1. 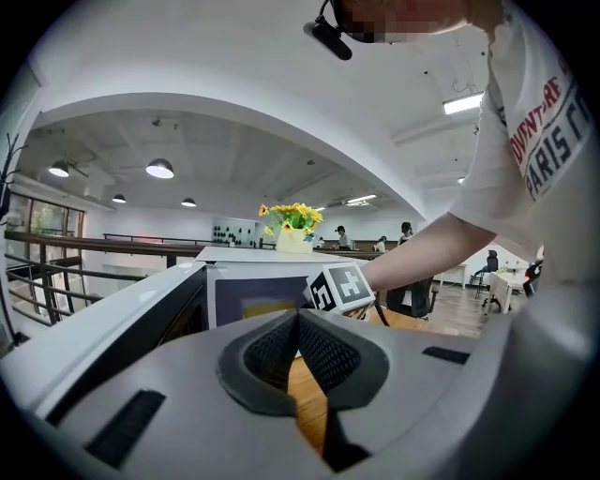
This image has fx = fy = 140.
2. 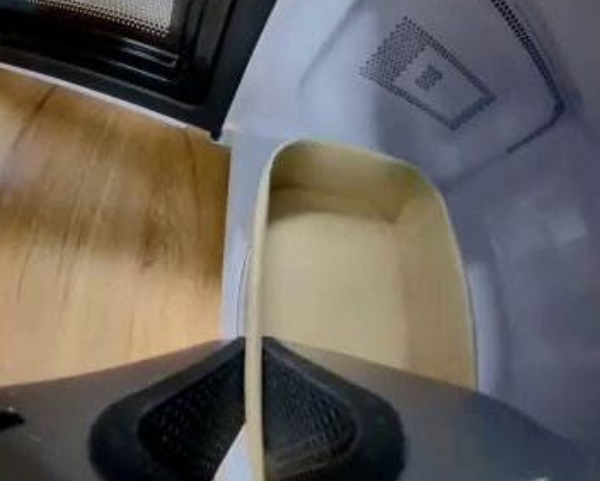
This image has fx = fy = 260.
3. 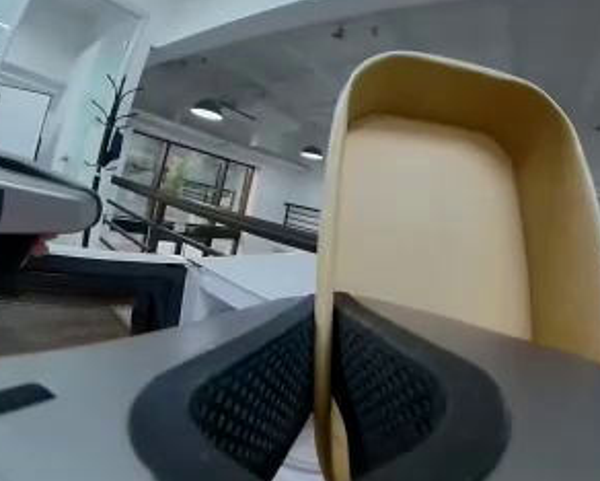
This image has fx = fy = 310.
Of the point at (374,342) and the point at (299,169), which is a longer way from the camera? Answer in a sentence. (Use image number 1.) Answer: From the camera's viewpoint, the farther of the point at (374,342) and the point at (299,169) is the point at (299,169).
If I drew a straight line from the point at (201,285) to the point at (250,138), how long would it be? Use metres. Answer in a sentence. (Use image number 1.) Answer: The vector from the point at (201,285) to the point at (250,138) has a length of 3.75 meters.
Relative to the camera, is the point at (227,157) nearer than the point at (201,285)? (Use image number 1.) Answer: no
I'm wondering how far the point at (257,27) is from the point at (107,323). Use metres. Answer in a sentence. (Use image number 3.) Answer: Going straight from the point at (107,323) to the point at (257,27) covers 1.84 meters.
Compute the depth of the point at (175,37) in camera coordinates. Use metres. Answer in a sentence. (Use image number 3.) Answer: In camera coordinates, the point at (175,37) has a depth of 1.96 meters.
